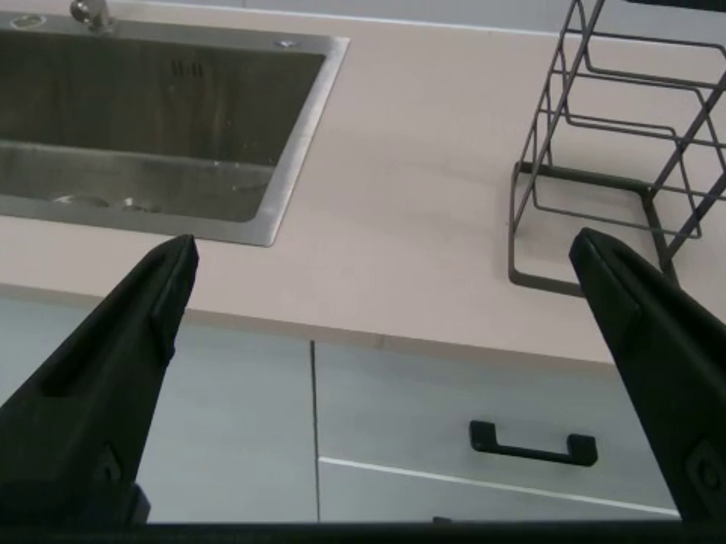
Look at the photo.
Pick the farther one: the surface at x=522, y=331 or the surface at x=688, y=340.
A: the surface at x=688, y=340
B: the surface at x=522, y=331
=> B
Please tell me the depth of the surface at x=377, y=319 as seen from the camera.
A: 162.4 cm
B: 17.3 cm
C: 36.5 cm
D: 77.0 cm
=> C
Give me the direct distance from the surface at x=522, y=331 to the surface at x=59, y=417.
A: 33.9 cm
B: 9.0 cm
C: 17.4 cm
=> A
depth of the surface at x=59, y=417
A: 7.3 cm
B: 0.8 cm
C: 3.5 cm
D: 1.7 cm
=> A
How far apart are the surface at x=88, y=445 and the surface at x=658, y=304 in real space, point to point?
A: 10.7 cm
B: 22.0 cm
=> A
